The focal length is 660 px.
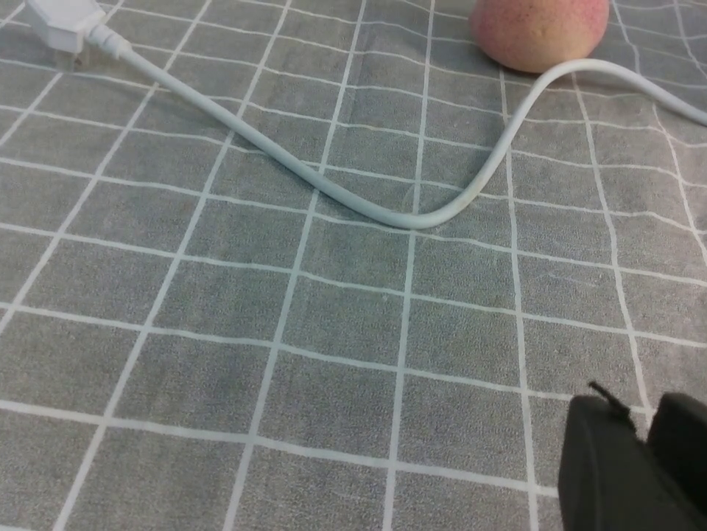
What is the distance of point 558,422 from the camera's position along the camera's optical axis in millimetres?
230

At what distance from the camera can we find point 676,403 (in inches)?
4.19

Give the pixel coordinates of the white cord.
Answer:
[412, 221]

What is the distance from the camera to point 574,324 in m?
0.265

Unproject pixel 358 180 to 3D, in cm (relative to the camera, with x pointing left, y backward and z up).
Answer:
(-0.2, -31.1, 4.0)

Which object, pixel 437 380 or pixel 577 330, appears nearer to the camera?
pixel 437 380

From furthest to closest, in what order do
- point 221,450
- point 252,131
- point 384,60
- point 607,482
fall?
1. point 384,60
2. point 252,131
3. point 221,450
4. point 607,482

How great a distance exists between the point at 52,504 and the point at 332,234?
0.144 m

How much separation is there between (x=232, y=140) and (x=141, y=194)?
5.6cm

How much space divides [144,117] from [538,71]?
22.8cm

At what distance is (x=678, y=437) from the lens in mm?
104

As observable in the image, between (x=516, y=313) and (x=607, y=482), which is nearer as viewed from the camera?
(x=607, y=482)

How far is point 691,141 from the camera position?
0.384 meters

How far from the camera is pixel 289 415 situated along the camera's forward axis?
215 mm

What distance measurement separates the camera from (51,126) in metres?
0.302

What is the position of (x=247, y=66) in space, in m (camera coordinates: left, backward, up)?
(0.058, -0.367, 0.108)

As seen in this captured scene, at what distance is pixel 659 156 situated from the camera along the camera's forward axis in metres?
0.366

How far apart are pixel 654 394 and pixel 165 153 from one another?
8.93 inches
